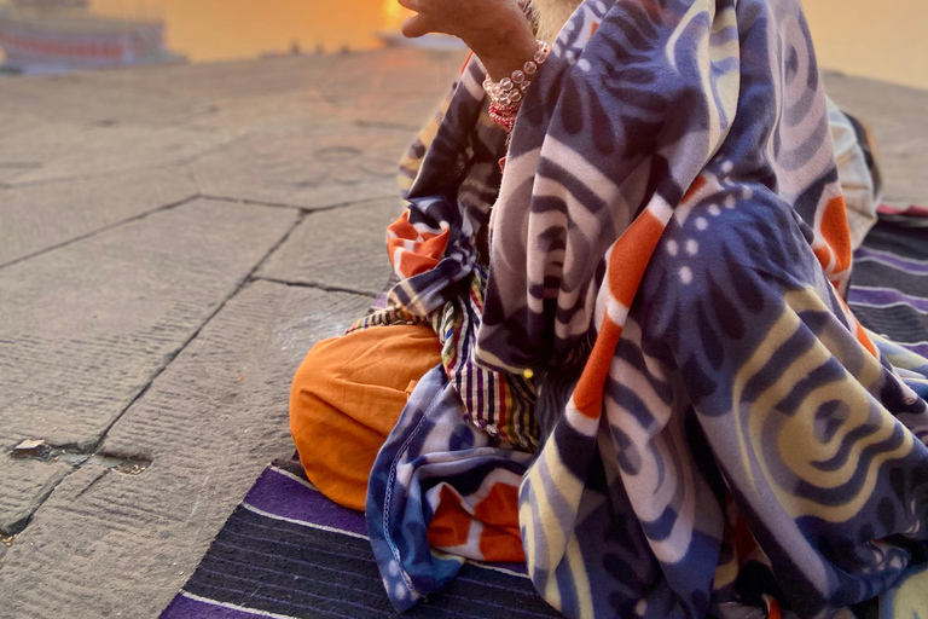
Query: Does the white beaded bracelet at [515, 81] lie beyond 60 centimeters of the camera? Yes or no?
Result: Yes
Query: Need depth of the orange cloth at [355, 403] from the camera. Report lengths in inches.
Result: 44.0 inches
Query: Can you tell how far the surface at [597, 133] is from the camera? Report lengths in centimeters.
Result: 91.7 centimeters
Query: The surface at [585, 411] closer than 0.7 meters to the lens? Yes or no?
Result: No
